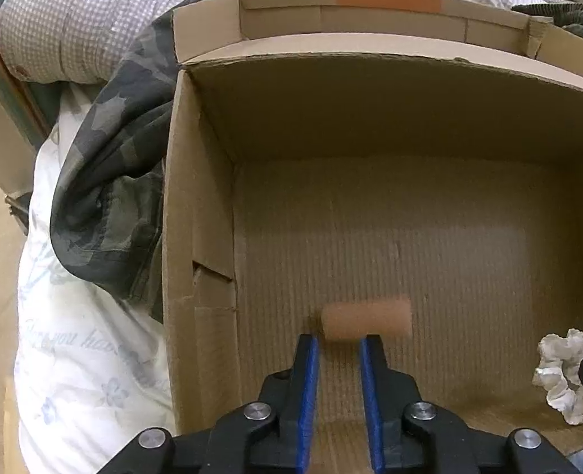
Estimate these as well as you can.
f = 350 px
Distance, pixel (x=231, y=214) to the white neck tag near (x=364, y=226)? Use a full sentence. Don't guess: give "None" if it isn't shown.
None
Depth to the open cardboard box near (x=199, y=231), please. Use a full sentence. Don't guess: give "None" if it isn't shown.
The scene depth at the open cardboard box near (x=199, y=231) is 15.2 cm.
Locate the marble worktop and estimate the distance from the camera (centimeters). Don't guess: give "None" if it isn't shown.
None
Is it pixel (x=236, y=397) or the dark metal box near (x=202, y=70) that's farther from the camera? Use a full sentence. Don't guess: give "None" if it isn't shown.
None
Can you see the small tan roll?
Yes.
